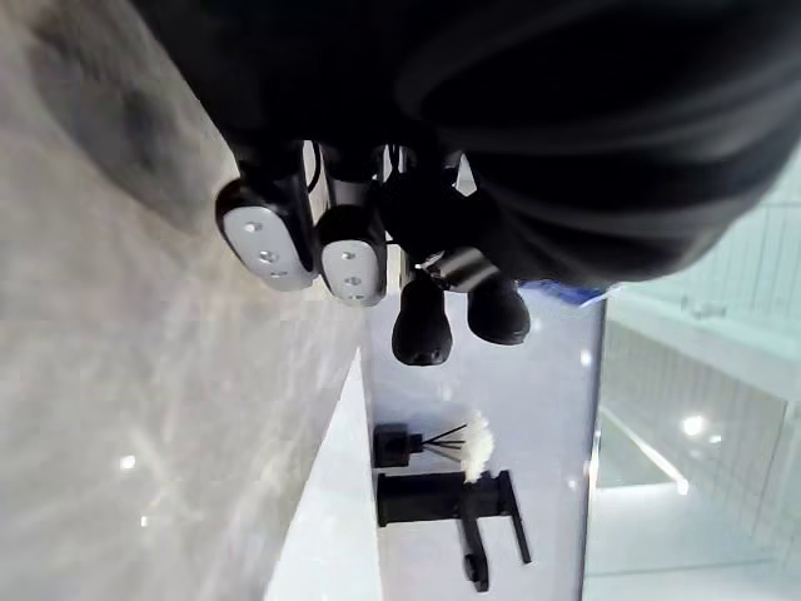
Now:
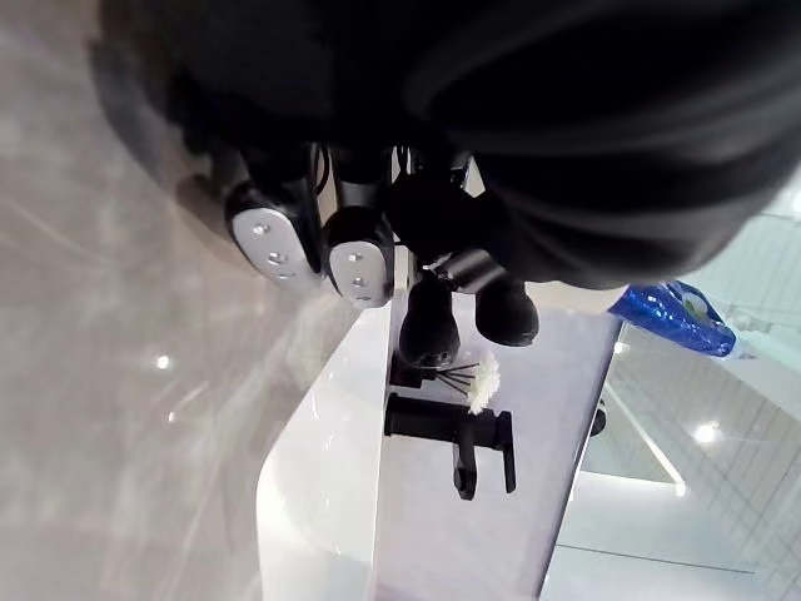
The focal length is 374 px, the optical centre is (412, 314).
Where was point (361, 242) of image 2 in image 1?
moved
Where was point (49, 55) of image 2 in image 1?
out of view
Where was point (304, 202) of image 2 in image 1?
on the gripper
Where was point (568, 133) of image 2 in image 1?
on the gripper
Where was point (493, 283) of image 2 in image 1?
on the gripper
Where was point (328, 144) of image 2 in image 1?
on the gripper
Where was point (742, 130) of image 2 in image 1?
on the gripper
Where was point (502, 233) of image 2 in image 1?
on the gripper
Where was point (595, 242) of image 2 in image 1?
on the gripper
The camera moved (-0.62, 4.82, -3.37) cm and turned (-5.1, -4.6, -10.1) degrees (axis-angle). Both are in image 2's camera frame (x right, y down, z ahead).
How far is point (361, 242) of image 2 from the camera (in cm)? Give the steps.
Same point in image 1: it moved, so can't triangulate
Estimated depth ≈ 9.1 cm
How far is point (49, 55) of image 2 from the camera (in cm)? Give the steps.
Same point in image 1: out of view, so can't triangulate
Estimated depth ≈ 6.1 cm
